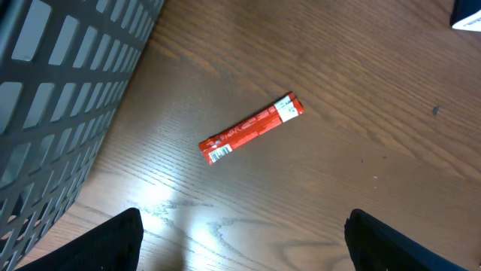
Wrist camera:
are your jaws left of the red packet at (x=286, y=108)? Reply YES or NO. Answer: YES
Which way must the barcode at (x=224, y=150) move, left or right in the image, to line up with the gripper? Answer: right
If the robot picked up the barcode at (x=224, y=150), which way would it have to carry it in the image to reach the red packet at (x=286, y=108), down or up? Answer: up
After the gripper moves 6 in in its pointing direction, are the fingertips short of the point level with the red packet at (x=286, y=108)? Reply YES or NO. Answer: YES
